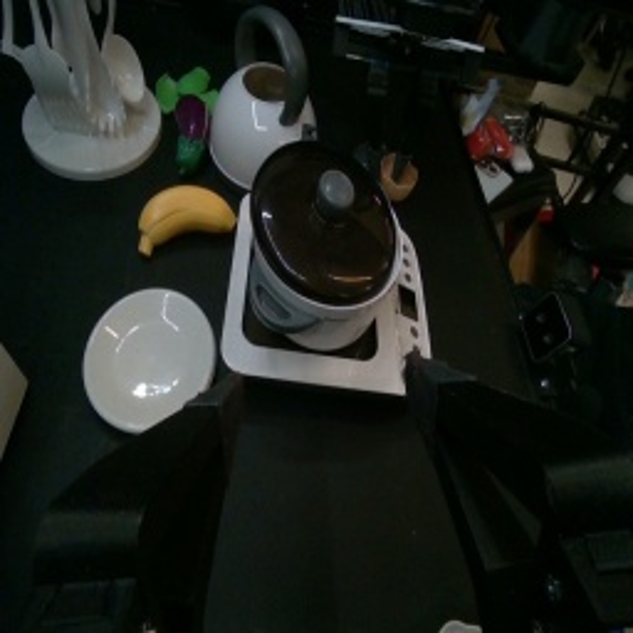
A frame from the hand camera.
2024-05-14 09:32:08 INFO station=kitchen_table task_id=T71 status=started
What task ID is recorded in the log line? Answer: The task ID in the log line is T71.
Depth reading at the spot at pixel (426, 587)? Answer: ~27.6 cm
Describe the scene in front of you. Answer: A black table holds a toy-like kitchen setup, with a dark-lidded pot on a white stove, a white kettle, a banana, an eggplant, a white plate and a stand of white utensils. Two black gripper arms reach in from the bottom, and a cluttered area is visible off to the right.
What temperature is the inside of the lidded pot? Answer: Can't tell from a photo.
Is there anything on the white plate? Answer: No, it looks empty.
